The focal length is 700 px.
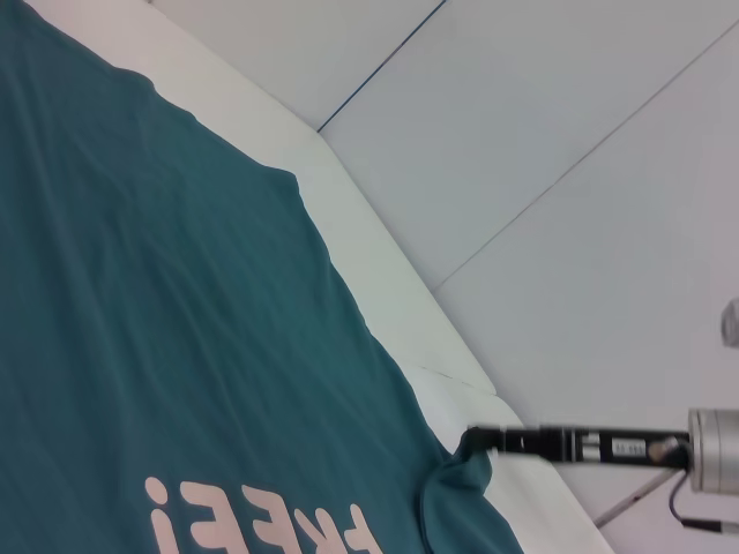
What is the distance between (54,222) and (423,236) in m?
0.708

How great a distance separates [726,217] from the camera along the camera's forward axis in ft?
2.704

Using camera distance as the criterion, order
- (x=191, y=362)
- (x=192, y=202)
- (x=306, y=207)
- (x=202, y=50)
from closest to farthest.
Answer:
(x=191, y=362), (x=192, y=202), (x=306, y=207), (x=202, y=50)

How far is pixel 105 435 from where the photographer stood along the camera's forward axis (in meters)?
0.305

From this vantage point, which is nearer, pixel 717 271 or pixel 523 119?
pixel 717 271

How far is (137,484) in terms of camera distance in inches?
11.83

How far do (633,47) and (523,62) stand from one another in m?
0.149

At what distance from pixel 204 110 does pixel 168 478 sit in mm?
538

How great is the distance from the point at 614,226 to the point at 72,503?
2.547 feet

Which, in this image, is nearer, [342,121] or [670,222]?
[670,222]

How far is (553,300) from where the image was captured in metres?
0.919

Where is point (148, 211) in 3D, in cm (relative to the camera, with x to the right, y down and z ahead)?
(-14.8, -4.9, 48.9)

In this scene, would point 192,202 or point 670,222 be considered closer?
point 192,202

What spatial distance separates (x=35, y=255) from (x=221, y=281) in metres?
0.157

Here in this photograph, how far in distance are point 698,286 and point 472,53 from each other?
1.548 feet

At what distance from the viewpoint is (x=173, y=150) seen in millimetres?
606

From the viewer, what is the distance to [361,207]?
1.053 metres

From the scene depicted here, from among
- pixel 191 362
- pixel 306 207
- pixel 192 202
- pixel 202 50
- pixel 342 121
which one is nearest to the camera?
pixel 191 362

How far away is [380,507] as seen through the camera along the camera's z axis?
0.449 metres

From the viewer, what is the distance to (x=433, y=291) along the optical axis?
1.017 meters

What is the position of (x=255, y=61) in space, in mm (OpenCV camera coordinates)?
(-155, -323, 1036)

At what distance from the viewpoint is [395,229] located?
42.33 inches

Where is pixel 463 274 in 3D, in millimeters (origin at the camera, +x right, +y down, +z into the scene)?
(145, -11, 999)
